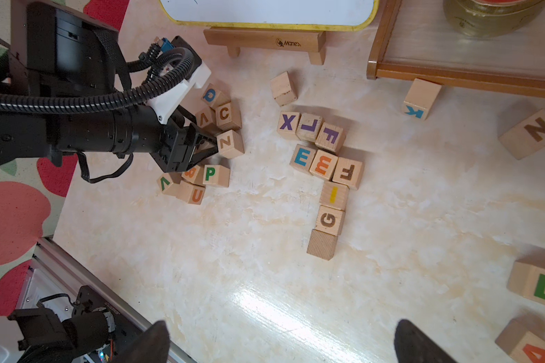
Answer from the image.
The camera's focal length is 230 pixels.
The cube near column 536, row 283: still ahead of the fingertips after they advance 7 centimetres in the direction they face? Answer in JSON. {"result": true}
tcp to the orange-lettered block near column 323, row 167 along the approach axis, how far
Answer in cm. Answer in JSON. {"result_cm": 22.4}
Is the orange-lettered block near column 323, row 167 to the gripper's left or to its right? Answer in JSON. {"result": "right"}
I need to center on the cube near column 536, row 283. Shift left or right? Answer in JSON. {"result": "right"}
